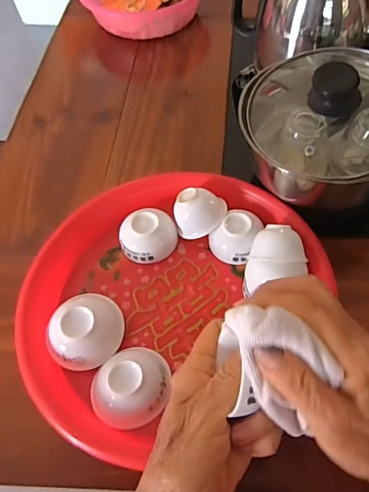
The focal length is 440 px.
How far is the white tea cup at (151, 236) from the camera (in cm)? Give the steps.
Opposite edges: (118, 236), (178, 236)
Physical size ~ 5.6 cm
Size in the image = 178 - 118 = 60 px
Distance = focal length * physical size / size in the image = 440 * 5.6 / 60 = 41.1 cm
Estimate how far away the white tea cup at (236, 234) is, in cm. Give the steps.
Opposite edges: (247, 211), (221, 261)
Physical size ~ 5.3 cm
Size in the image = sqrt((247 - 221)**2 + (261 - 211)**2) = 56 px
Distance = focal length * physical size / size in the image = 440 * 5.3 / 56 = 41.6 cm
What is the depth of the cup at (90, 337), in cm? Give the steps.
Opposite edges: (46, 332), (124, 332)
Physical size ~ 6.2 cm
Size in the image = 124 - 46 = 78 px
Distance = focal length * physical size / size in the image = 440 * 6.2 / 78 = 35.0 cm
